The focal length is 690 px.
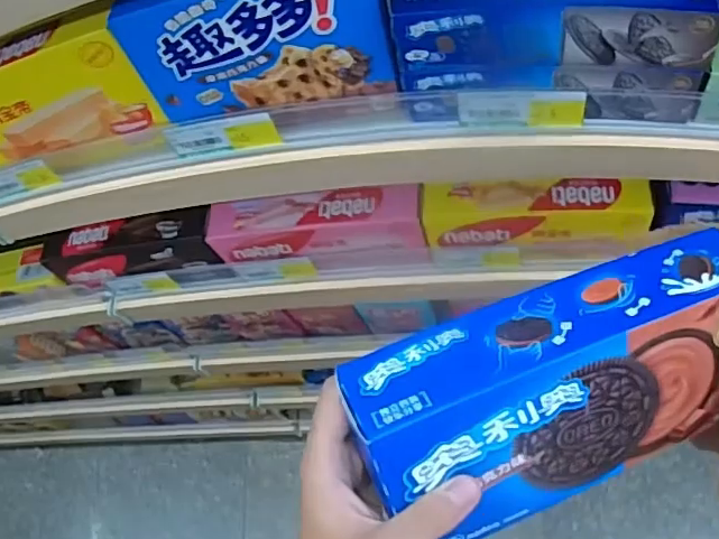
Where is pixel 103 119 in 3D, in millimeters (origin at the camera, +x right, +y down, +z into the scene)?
(-185, -114, 467)

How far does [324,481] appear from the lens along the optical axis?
1.009ft

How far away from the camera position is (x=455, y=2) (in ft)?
1.20

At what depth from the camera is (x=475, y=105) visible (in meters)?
0.43

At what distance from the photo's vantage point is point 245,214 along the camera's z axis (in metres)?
0.62

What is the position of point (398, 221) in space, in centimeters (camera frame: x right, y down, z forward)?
(3.3, -4.2, 60.1)

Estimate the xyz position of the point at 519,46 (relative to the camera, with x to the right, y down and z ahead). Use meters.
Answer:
(0.084, -0.132, 0.381)

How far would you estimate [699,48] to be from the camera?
362mm

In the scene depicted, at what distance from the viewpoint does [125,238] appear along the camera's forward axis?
636 mm

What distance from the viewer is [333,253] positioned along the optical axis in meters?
0.64

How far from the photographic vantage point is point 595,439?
305 millimetres

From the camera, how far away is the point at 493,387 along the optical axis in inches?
10.84
